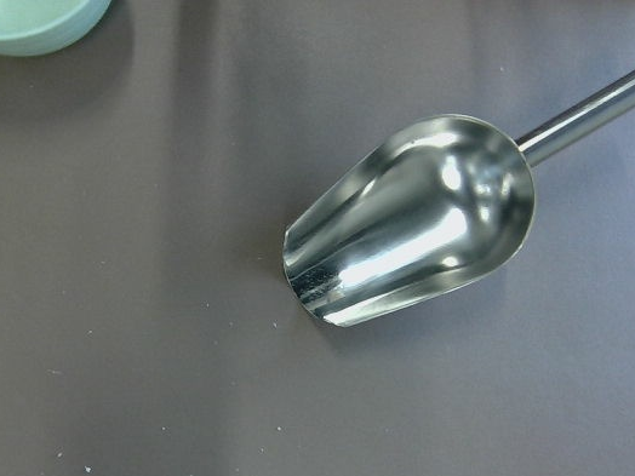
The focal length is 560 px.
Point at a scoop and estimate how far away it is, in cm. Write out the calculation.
Location: (415, 219)
Endpoints: (444, 115), (500, 264)
Apparent size = √((500 − 444)² + (264 − 115)²) = 159 px
Real size ≈ 9.4 cm
Depth = focal length × real size / apparent size = 560 × 9.4 / 159 = 33.1 cm
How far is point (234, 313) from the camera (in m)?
0.35
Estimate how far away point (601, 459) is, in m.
0.34
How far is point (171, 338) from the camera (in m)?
0.35
